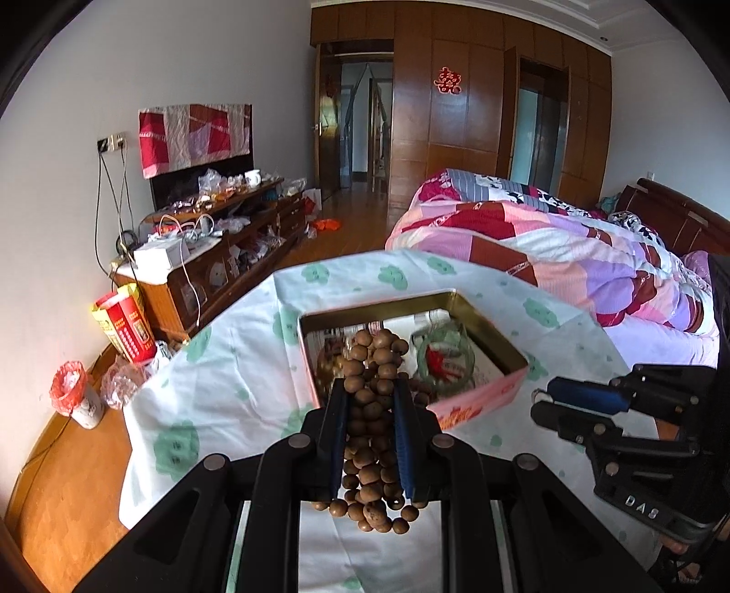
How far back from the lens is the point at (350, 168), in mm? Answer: 4064 millimeters.
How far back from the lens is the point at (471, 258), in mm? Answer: 637 millimeters.
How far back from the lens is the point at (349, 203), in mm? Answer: 3265 millimeters.
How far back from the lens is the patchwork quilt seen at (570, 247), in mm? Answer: 656 millimeters.
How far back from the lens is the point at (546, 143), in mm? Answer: 2469 millimeters.
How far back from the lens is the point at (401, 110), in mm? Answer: 2408 millimeters.
